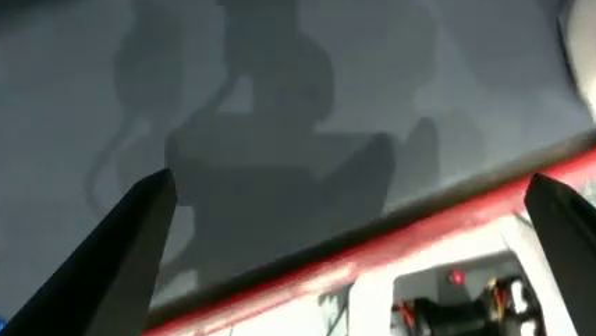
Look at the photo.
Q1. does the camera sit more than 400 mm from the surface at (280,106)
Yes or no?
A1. No

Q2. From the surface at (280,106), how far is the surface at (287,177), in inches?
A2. 1.2 in

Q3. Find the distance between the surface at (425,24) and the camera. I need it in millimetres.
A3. 206 mm

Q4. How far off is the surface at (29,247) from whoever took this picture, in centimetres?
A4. 19.9 cm

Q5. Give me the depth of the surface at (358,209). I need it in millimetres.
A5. 202 mm

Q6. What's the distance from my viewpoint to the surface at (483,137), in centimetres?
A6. 20.4 cm

